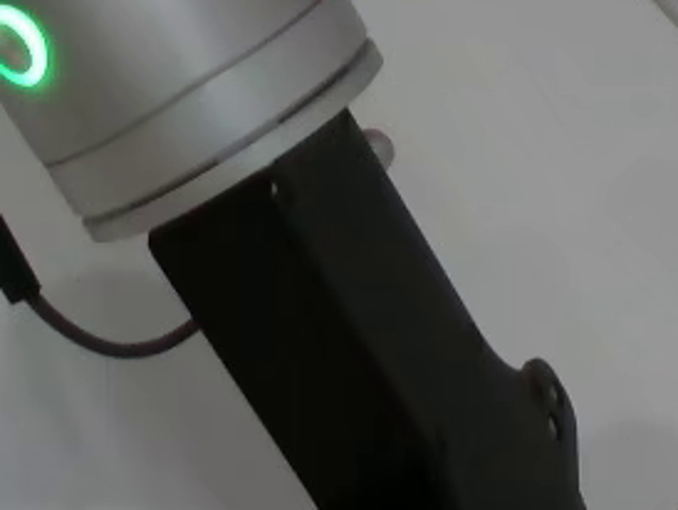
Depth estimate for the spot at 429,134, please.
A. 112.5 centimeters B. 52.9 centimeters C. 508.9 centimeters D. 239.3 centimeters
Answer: B. 52.9 centimeters
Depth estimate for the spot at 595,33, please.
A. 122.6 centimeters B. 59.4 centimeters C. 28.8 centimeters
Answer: B. 59.4 centimeters
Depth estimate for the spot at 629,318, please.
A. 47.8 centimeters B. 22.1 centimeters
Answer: A. 47.8 centimeters
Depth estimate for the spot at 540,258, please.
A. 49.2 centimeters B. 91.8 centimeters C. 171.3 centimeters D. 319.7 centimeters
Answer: A. 49.2 centimeters
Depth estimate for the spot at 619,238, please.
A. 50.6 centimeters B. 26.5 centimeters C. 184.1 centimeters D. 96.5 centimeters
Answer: A. 50.6 centimeters
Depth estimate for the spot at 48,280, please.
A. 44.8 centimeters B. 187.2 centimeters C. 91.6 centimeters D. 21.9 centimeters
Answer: A. 44.8 centimeters
